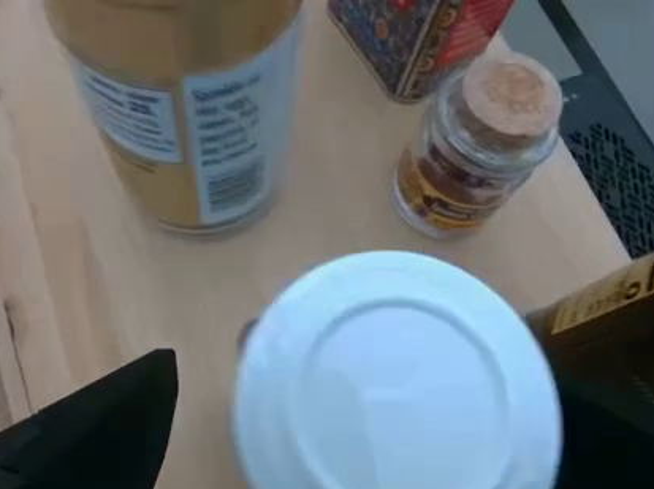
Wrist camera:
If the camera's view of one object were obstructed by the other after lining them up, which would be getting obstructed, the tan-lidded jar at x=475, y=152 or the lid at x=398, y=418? The tan-lidded jar.
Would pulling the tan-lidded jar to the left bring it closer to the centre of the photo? Yes.
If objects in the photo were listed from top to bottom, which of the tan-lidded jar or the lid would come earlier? The tan-lidded jar.
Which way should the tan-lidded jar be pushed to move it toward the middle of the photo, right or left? Left.
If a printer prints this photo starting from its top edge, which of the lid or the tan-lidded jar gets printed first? The tan-lidded jar.
